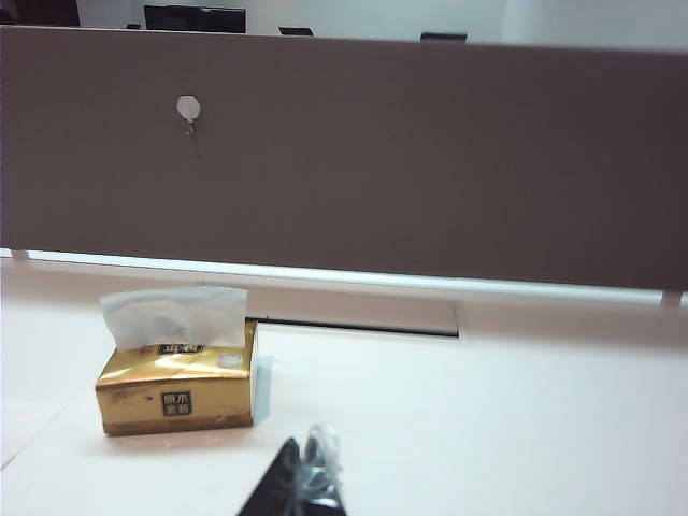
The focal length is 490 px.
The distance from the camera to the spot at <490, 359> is 58.1 centimeters.
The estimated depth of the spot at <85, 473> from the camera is 41.3 centimeters.
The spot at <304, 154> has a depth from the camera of 66.0 centimeters.
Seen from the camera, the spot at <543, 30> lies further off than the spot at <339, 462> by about 224.3 centimeters.
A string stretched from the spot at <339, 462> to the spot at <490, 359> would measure 23.9 centimeters.
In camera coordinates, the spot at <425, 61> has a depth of 59.7 centimeters.
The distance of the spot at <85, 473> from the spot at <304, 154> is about 43.6 centimeters.
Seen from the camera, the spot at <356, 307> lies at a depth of 68.3 centimeters.
